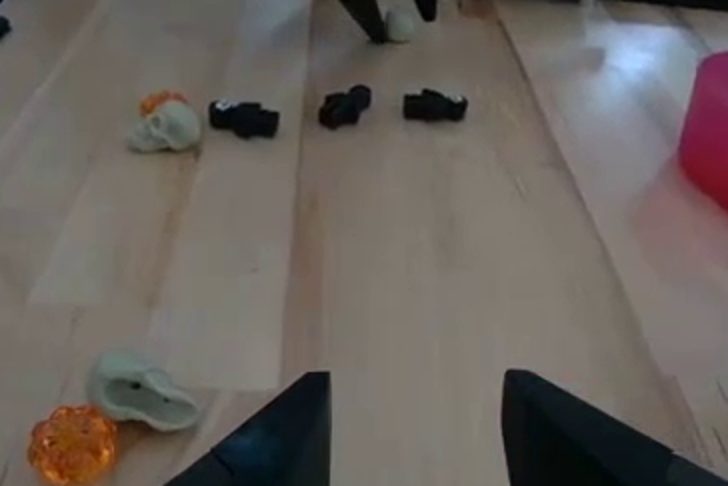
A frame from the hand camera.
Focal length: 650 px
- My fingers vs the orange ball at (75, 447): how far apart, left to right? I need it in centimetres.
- Left by 8.9 centimetres.
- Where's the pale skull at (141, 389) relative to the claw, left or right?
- Left.
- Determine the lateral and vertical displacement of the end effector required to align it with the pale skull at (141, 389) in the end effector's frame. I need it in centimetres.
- Left by 7.5 centimetres, down by 4.3 centimetres.
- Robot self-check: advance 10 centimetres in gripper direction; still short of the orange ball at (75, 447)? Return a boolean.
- False
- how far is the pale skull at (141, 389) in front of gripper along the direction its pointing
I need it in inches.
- 3.1 inches.
